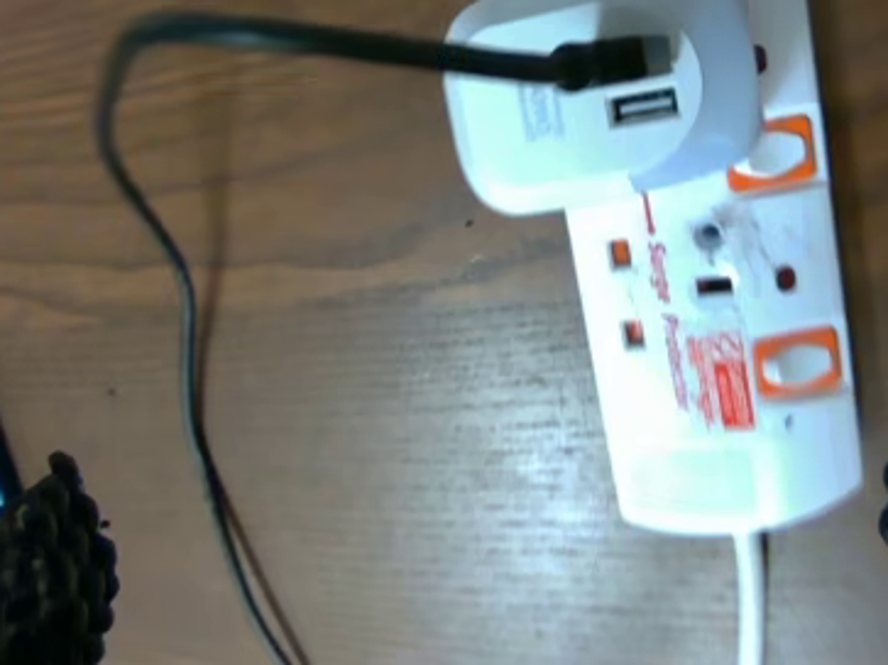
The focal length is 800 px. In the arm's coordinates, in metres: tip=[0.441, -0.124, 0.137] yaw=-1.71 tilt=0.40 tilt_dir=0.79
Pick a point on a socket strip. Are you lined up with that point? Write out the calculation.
Socket strip: at (710, 287)
Going straight down, the gripper lands at: (621, 275)
Gap right in the picture ≈ 0.023 m
Gap up in the picture ≈ -0.001 m
Picture right, in the arm's axes = (cos(yaw), sin(yaw)) = (cos(-1.71), sin(-1.71)) = (-0.139, -0.990)
Picture up, in the arm's axes = (-sin(yaw), cos(yaw)) = (0.990, -0.139)
Move = gap right * picture right + gap up * picture up = 0.023 * (-0.139, -0.990) + (-0.001) * (0.990, -0.139) = (-0.004, -0.023) m
New position = tip + move = (0.441, -0.124) + (-0.004, -0.023) = (0.437, -0.147) m
Length of the move = sqrt((-0.004)^2 + (-0.023)^2) = 0.023 m
Lined up (within 0.02 m)? 0.023 >= 0.02, so no
